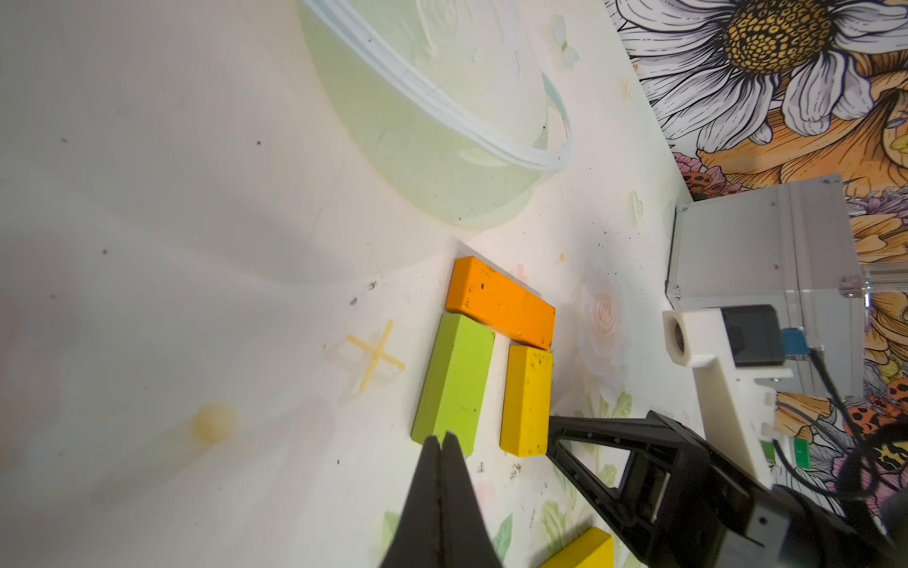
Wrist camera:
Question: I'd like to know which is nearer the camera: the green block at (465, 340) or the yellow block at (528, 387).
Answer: Looking at the green block at (465, 340) and the yellow block at (528, 387), what sits nearer the lens is the green block.

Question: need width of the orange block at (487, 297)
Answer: The orange block at (487, 297) has a width of 0.029m.

